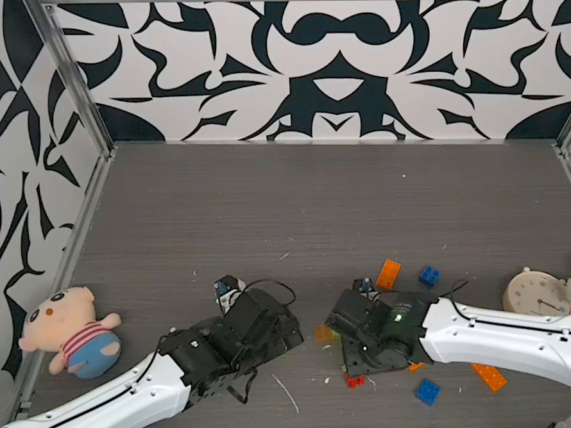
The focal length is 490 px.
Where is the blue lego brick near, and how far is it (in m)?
(428, 391), 0.831 m
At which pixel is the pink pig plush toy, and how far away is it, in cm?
(84, 343), 82.2 cm
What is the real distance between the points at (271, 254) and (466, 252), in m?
0.413
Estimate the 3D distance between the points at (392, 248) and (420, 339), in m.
0.469
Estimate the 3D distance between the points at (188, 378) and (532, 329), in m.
0.379
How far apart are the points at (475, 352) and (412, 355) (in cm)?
8.4
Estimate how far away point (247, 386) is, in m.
0.713
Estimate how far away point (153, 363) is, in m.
0.541
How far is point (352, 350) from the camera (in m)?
0.752
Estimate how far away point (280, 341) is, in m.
0.737
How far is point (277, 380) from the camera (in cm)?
86.1
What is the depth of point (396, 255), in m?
1.023
